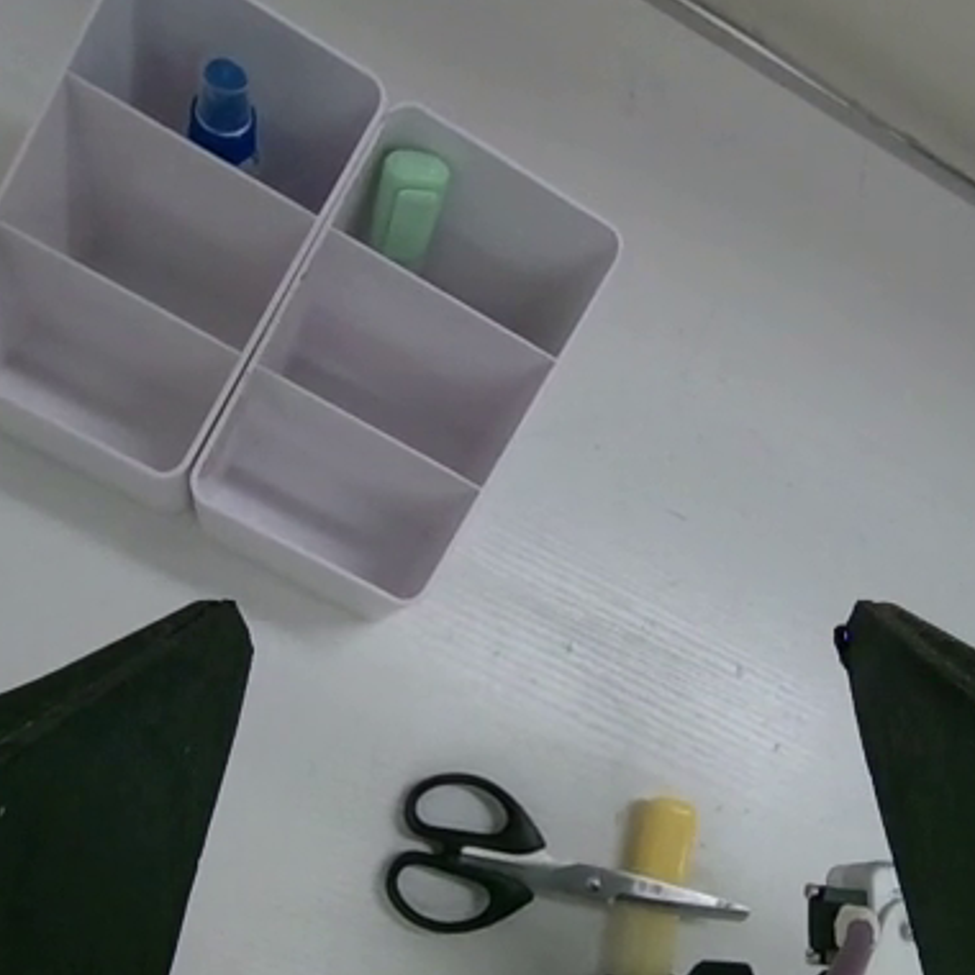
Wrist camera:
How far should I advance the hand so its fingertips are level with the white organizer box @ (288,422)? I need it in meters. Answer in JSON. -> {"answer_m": 0.185}
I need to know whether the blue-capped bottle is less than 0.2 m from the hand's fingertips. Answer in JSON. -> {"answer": false}
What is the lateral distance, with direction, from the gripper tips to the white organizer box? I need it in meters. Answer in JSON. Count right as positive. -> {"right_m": -0.106}
